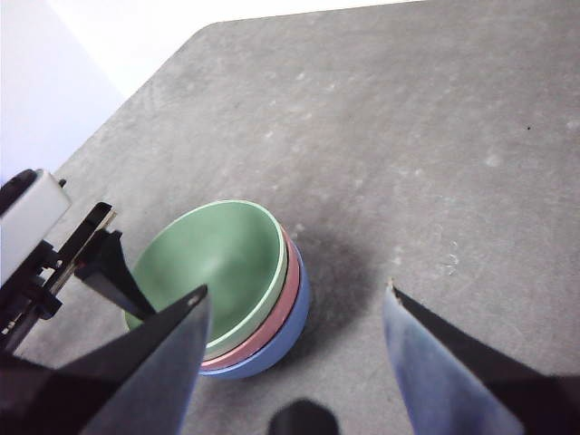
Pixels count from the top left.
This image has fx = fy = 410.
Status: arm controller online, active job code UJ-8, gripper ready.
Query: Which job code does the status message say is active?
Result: UJ-8
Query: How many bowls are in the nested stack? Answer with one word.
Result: Three
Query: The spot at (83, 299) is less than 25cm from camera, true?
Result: no
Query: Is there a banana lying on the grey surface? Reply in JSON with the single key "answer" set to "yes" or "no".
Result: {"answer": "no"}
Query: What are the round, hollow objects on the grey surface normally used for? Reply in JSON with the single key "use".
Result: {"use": "holding food"}
